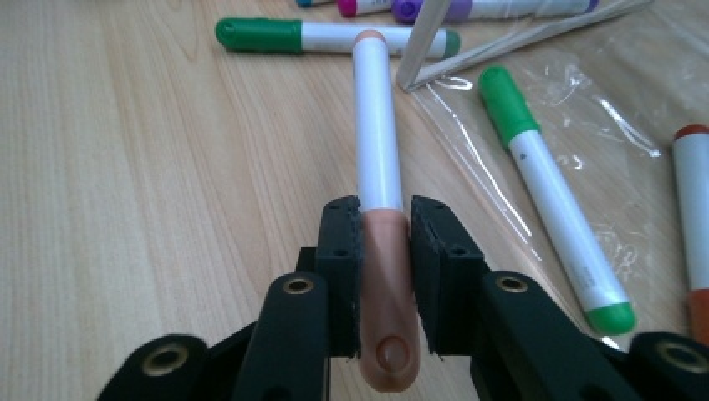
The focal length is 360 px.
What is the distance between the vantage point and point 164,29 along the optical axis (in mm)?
213

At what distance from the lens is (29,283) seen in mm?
138

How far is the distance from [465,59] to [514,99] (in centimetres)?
4.4

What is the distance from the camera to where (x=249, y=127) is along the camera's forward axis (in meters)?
0.180

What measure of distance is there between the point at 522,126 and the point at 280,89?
123 mm

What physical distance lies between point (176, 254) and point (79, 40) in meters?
0.152

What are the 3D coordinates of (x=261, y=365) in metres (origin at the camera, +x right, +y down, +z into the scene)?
(-0.013, 0.023, 0.051)

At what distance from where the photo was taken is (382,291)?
9.1 cm

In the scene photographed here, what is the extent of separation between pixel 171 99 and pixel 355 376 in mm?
160

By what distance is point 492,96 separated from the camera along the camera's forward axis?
18.4 centimetres

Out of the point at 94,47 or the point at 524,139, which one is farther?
the point at 94,47

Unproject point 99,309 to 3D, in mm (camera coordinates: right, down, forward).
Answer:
(-95, 41, 134)

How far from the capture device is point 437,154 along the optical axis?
0.583 ft

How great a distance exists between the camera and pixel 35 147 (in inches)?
6.60

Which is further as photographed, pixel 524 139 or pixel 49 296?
pixel 524 139

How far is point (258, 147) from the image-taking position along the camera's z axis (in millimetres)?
174
